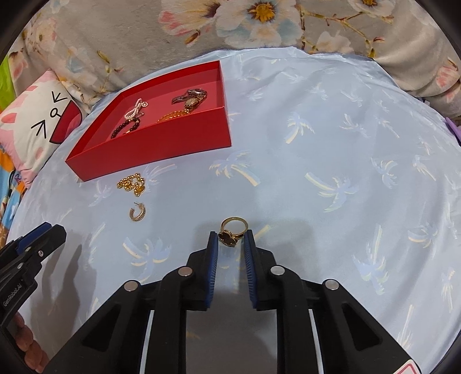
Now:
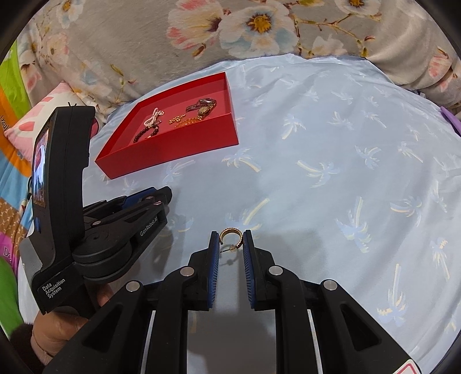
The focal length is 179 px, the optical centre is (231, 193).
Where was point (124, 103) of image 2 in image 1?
[109, 92]
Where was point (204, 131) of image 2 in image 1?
[189, 129]
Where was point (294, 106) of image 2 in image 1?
[300, 103]
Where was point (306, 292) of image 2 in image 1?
on the gripper
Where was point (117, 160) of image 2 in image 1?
[88, 160]
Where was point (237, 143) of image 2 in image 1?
[229, 144]
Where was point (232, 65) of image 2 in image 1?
[228, 54]
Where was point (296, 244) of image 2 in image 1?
hidden
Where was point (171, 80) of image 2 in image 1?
[160, 68]
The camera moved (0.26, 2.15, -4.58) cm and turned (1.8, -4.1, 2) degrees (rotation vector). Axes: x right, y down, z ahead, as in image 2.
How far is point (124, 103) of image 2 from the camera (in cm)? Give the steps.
Match in image 1: (109, 92)
Lens distortion: too large to triangulate
Depth by eye ≈ 53.3 cm
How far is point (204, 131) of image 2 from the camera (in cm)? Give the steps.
Match in image 1: (189, 129)
Lens distortion: too large to triangulate
Depth by eye ≈ 21.8 cm
